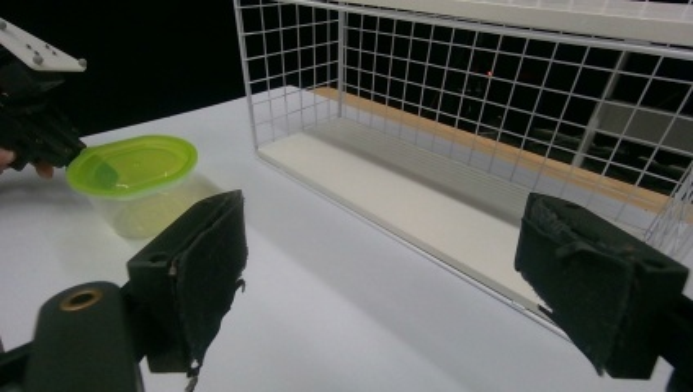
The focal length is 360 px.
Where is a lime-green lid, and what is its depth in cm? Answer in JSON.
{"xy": [123, 169], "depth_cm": 32.9}
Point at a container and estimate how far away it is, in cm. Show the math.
Position in the image: (157, 193)
Edge pixels: (96, 209), (189, 142)
Apparent size = √((189 - 96)² + (209 - 142)²) = 115 px
Actual size ≈ 9.8 cm
Depth = focal length × actual size / apparent size = 360 × 9.8 / 115 = 30.7 cm
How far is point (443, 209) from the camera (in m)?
0.35
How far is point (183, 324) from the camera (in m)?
0.07
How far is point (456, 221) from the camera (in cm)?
33.7
